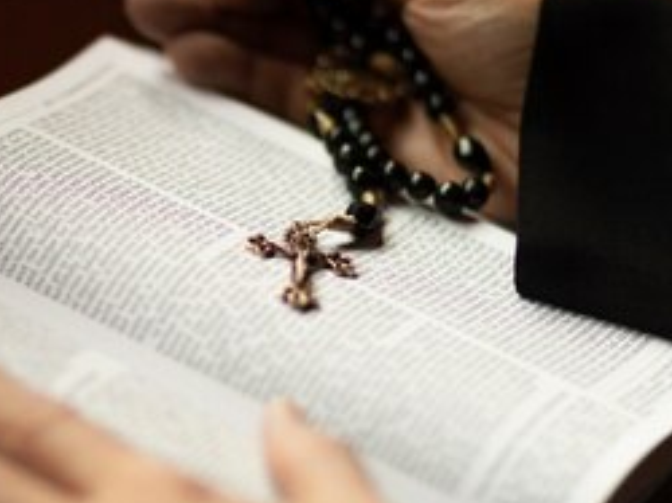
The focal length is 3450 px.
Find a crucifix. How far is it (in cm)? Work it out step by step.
Location: (305, 256)
Opposite edges: (280, 294), (353, 221)
Span in pixels = sqrt((353 - 280)^2 + (294 - 221)^2) = 103 px
Physical span: about 2.7 cm
Depth = focal length * physical span / span in pixels = 3450 * 2.7 / 103 = 90.4 cm
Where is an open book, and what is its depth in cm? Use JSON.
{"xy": [146, 353], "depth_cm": 85.6}
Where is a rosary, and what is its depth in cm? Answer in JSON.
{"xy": [350, 82], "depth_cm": 97.1}
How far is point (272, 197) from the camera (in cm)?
92.8
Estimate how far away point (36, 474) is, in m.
0.796
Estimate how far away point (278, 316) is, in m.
0.866
